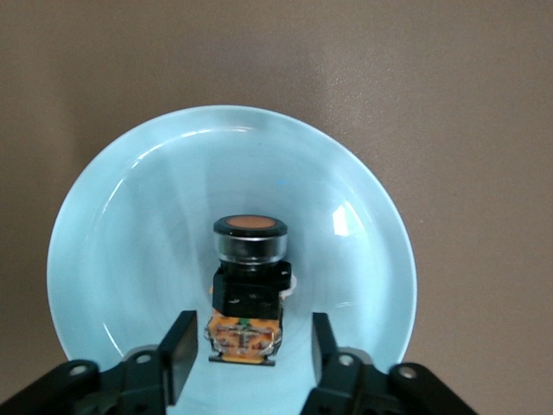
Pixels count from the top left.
- fingertip plane to the light blue plate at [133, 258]: 1.9 centimetres.
- left or right from the fingertips to the light blue plate: Left.
